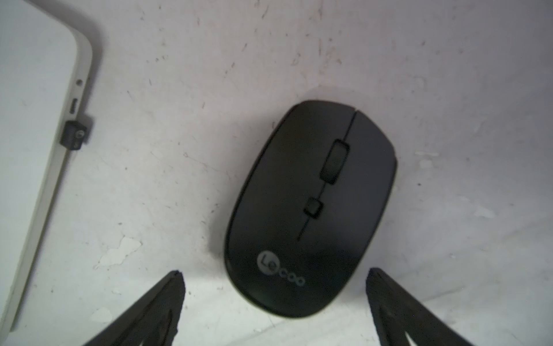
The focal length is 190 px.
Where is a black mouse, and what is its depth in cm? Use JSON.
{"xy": [308, 212], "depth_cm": 7.9}
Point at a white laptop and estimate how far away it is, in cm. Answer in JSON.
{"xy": [45, 52], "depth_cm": 9.7}
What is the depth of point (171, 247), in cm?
11.8
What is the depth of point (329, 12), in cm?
9.1
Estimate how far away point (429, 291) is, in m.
0.103
